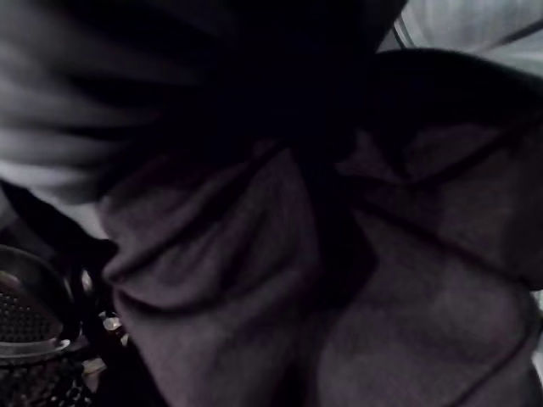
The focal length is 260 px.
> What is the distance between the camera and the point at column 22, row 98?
6.0 cm.
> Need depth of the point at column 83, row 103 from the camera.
6.4 cm.
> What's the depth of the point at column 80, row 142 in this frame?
7.1 cm.
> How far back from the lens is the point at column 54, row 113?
6.4 cm.
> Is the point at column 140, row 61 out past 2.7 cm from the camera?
Yes.
